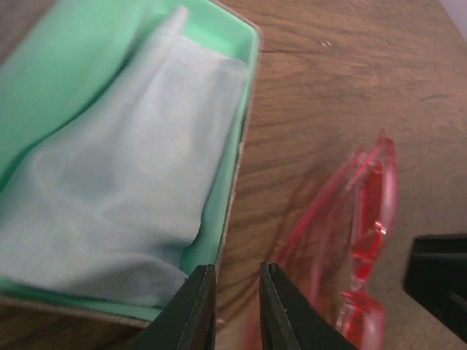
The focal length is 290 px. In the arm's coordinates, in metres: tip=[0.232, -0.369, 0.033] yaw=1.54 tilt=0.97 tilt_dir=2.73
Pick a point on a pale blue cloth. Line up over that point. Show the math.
Pale blue cloth: at (101, 205)
Where the gripper would land: (210, 286)
Error right in the picture ≈ -0.046 m
Error up in the picture ≈ 0.025 m
Picture right, in the arm's axes = (cos(yaw), sin(yaw)) = (cos(1.54), sin(1.54)) = (0.031, 1.000)
Picture up, in the arm's axes = (-sin(yaw), cos(yaw)) = (-1.000, 0.031)
Move = error right × picture right + error up × picture up = -0.046 × (0.031, 1.000) + 0.025 × (-1.000, 0.031) = (-0.026, -0.045) m
New position = tip + move = (0.232, -0.369) + (-0.026, -0.045) = (0.206, -0.414) m
Distance to move = √((-0.026)² + (-0.045)²) = 0.052 m
Lined up before the move (within 0.02 m)? 0.052 ≥ 0.02, so no
